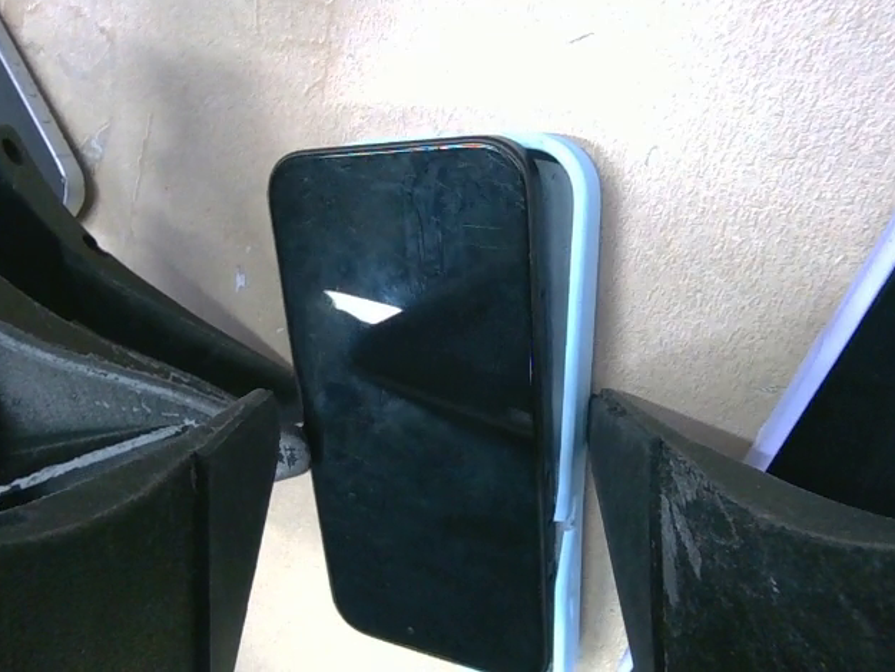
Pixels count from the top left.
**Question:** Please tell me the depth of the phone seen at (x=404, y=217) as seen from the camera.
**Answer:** 14.2 cm

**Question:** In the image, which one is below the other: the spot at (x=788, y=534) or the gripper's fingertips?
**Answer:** the spot at (x=788, y=534)

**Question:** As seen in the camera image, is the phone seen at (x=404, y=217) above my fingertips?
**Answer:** yes

